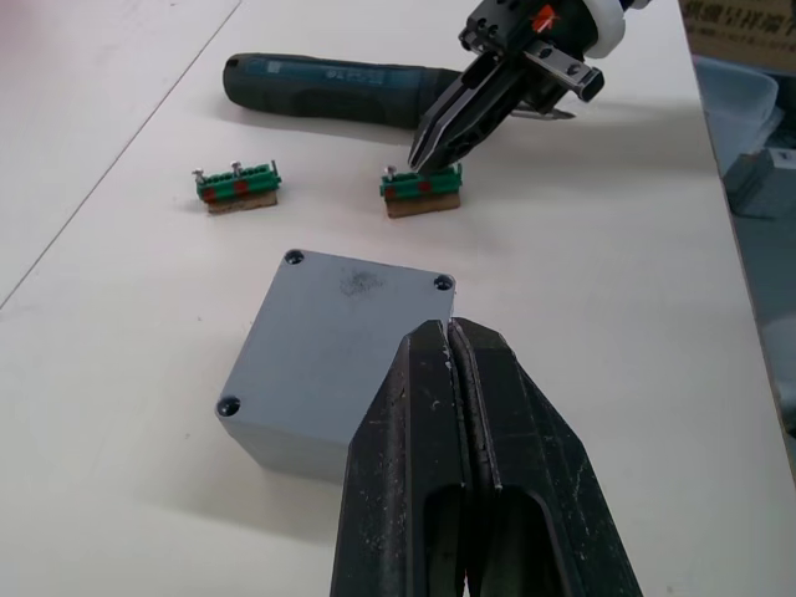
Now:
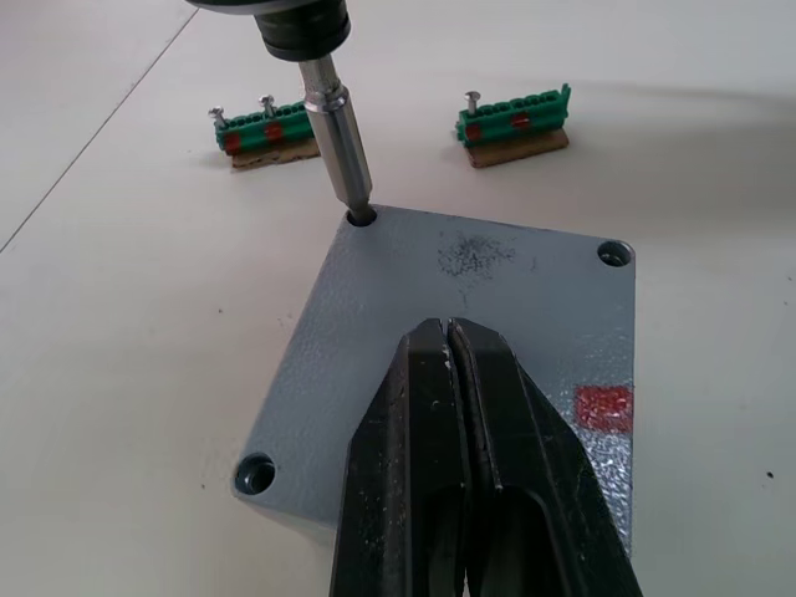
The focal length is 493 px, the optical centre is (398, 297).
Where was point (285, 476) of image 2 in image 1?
[246, 408]
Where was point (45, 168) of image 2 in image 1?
[55, 207]
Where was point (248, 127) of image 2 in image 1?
[221, 184]
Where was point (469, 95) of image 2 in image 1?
[388, 168]
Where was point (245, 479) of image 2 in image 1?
[223, 409]
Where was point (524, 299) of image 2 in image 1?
[388, 309]
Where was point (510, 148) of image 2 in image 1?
[417, 205]
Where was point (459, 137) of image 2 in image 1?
[381, 194]
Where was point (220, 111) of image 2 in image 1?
[201, 172]
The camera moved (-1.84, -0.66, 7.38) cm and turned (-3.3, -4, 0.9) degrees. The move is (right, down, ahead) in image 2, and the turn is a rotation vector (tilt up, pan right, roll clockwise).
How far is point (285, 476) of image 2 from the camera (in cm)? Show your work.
Match in image 1: (246, 408)
Lens distortion: small
With the camera's turn undone = (246, 408) rotated by (3.3, 4, -0.9) degrees = (286, 379)
Shift in y = 379 - 476 = -97 px
Pixels from centre = 379 - 297 = 82 px
Depth = (focal length * move down - pixels from centre * move ahead) / shift = (493 * (-0.66) - 82 * 7.38) / (-97) = (-325.38 - 605.16) / (-97) = -930.54 / (-97) = 9.6 cm
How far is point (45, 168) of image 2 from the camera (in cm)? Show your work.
Match in image 1: (55, 207)
Lens distortion: small
With the camera's turn undone = (55, 207) rotated by (3.3, 4, -0.9) degrees = (99, 187)
Shift in x = 99 - 45 = 54 px
Pixels from centre = 99 - 398 = -299 px
Depth = (focal length * move right - pixels from centre * move ahead) / shift = (493 * (-1.84) - (-299) * 7.38) / 54 = (-907.12 - (-2206.62)) / 54 = 1299.5 / 54 = 24.1 cm
